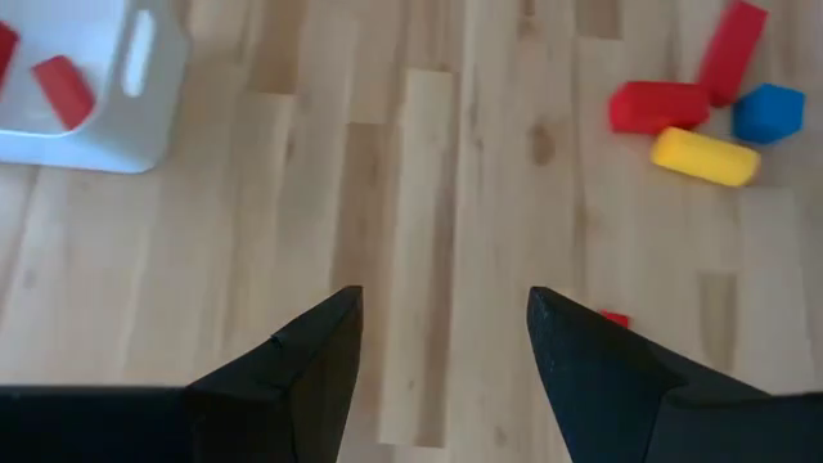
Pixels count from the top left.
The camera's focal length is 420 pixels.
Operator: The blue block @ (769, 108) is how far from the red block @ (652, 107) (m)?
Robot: about 0.088m
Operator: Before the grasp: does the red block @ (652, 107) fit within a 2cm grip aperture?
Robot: nope
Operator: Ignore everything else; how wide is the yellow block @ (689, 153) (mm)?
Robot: about 28mm
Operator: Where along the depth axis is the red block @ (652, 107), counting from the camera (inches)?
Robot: about 11.8in
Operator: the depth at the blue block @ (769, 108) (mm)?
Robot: about 303mm
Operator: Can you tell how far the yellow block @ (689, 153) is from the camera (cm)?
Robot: about 30.0cm
